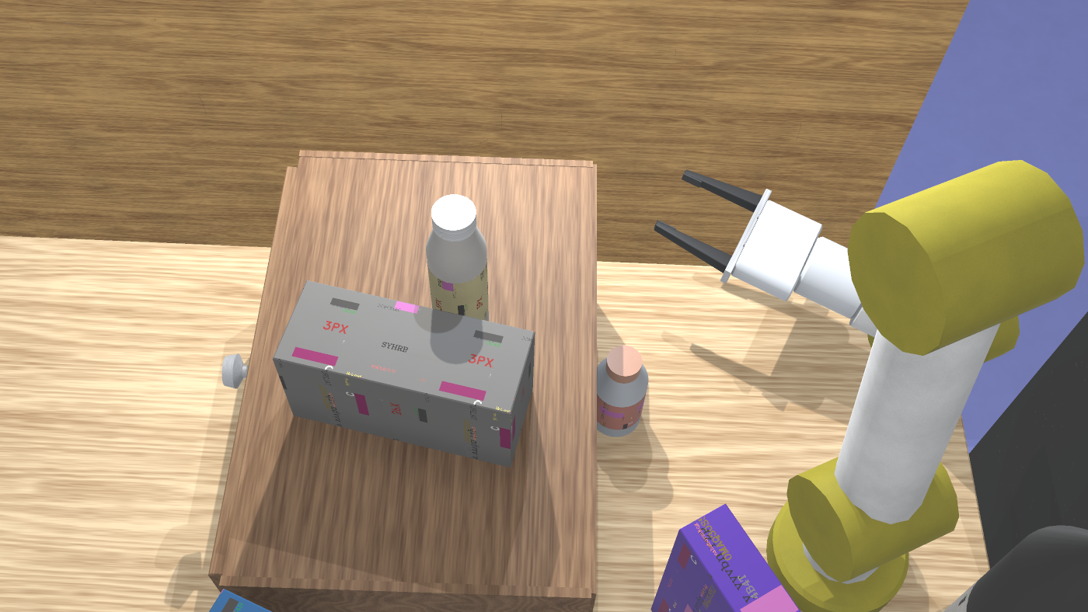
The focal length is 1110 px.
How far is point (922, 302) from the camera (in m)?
0.60
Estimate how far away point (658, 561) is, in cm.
94.8
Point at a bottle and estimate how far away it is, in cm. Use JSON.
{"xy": [457, 259], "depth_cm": 75.8}
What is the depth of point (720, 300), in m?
1.09
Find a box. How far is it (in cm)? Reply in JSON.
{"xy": [407, 372], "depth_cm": 73.2}
